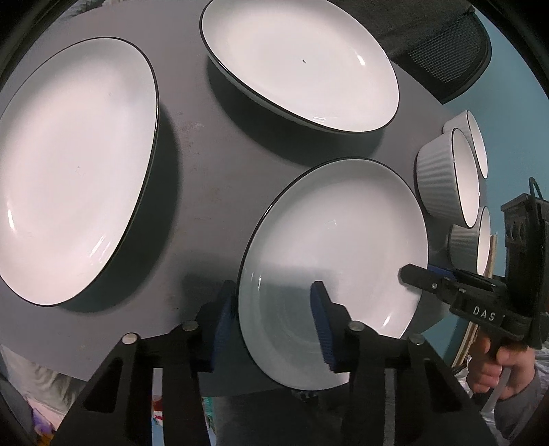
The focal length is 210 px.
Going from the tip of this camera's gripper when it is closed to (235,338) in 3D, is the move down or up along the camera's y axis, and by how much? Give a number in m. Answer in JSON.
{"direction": "down", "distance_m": 0.044}

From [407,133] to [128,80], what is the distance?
0.27 metres

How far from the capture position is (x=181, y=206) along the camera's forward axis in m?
0.12

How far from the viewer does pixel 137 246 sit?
4.41 inches

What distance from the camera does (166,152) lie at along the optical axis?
11.5cm

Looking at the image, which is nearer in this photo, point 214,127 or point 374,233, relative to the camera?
point 214,127

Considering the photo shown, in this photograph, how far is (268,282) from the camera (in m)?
0.12

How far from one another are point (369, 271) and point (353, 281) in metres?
0.02

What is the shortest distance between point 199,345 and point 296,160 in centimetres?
13.0

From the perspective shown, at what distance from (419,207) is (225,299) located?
157 mm

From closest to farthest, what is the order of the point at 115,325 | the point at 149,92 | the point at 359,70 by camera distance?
the point at 149,92 → the point at 115,325 → the point at 359,70

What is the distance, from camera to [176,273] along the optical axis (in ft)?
0.40

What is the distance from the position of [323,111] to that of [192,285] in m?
0.14

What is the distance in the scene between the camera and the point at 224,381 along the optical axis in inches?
5.38

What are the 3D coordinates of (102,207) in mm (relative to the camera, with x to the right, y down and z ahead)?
(-101, -14, 93)

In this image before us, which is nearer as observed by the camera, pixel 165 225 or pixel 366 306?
pixel 165 225

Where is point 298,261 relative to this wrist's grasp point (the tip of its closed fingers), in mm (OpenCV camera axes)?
(16, -15, 1)

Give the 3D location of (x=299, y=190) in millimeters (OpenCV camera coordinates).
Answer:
(15, -22, 115)

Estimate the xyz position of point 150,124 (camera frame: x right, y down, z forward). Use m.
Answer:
(-0.063, -0.055, 0.084)

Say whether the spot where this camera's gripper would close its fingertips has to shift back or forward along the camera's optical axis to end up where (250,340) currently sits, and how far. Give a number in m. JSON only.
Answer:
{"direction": "back", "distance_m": 0.022}

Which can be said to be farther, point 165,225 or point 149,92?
point 165,225

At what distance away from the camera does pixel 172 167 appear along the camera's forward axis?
0.12m

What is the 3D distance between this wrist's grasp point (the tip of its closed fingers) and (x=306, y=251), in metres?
0.03

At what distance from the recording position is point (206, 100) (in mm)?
120

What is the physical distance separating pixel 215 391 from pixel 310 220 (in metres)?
0.16

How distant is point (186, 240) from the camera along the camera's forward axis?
123 millimetres

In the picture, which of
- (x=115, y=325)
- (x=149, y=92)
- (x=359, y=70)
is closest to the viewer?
(x=149, y=92)
